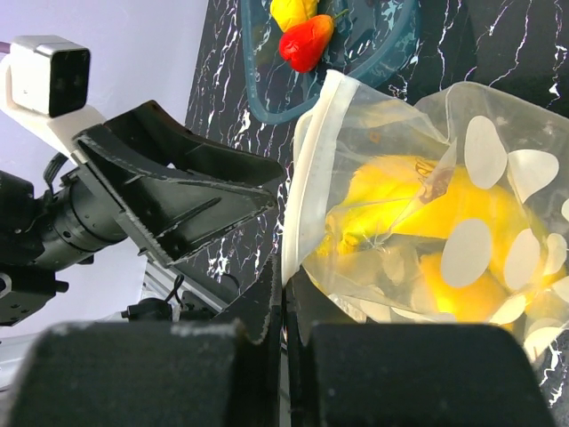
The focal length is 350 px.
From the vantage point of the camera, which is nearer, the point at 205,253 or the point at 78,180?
the point at 78,180

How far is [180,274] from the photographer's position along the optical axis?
0.727 m

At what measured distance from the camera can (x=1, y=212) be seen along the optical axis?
225mm

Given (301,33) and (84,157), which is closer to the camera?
(84,157)

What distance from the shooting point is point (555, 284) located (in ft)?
0.883

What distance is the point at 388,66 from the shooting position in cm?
41.1

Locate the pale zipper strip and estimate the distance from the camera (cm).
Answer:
(307, 169), 12.9 cm

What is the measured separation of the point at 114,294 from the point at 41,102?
708mm

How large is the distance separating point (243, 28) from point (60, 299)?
26.53 inches

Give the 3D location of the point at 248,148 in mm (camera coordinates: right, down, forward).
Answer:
(-68, -119, 599)

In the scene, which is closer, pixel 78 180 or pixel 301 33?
pixel 78 180

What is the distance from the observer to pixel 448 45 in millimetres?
365

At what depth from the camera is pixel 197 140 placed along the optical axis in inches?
10.65

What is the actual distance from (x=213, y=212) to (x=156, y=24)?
2.281 ft

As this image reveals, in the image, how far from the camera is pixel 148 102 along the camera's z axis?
263mm

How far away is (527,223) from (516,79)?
0.140 meters

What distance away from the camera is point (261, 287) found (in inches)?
4.11

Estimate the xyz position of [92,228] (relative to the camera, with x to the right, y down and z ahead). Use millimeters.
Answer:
(-143, 8, 251)
